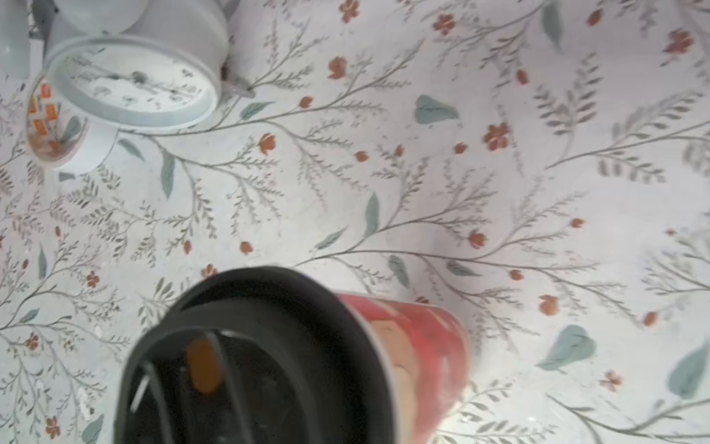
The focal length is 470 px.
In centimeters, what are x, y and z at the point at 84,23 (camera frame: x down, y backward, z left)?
(-10.1, -28.2, 14.7)

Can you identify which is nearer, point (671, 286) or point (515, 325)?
point (671, 286)

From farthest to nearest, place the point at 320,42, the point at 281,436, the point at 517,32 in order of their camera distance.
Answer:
the point at 320,42
the point at 517,32
the point at 281,436

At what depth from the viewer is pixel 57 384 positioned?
0.443 metres

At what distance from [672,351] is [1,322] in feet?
1.862

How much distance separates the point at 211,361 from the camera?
134 millimetres

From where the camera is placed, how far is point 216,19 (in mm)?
344

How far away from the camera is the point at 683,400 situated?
0.226 meters

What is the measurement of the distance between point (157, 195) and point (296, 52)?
0.163 metres

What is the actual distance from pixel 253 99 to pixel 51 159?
203 mm

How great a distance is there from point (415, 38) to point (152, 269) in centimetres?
27.2

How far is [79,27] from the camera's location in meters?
0.286

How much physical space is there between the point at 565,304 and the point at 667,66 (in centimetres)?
13.7

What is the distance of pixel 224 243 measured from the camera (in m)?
0.378

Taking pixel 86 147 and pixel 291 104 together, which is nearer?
pixel 291 104

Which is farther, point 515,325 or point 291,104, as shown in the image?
point 291,104

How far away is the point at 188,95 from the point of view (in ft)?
1.194

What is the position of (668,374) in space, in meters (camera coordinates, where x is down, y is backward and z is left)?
(0.076, -0.231, -0.168)

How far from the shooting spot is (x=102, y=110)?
36.7 centimetres

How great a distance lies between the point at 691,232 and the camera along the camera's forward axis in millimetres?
234

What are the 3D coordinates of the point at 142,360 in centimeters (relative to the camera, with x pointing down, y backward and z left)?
(3.7, -14.0, 5.9)

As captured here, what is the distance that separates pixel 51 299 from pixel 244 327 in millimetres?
412

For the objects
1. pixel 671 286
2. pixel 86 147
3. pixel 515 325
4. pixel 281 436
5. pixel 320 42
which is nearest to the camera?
pixel 281 436
